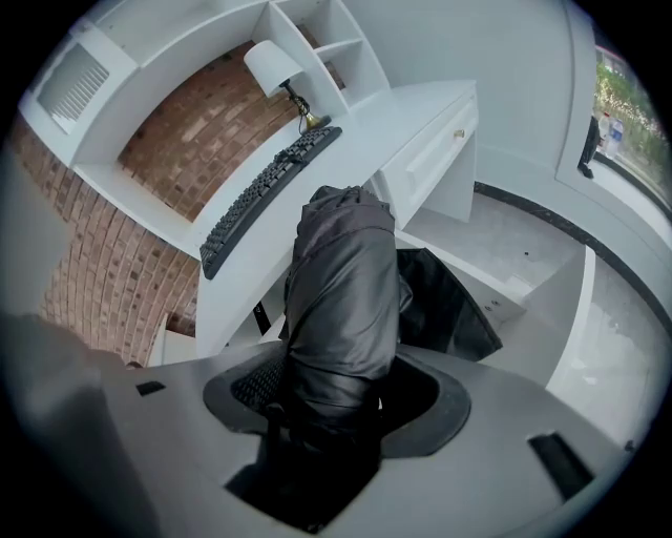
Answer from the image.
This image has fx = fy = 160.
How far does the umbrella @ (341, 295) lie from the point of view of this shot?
The distance from the camera to the umbrella @ (341, 295) comes out to 9 cm.
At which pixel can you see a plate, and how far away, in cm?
I can't find the plate in this picture.
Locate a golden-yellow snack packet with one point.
This image doesn't seem to have a golden-yellow snack packet in it.
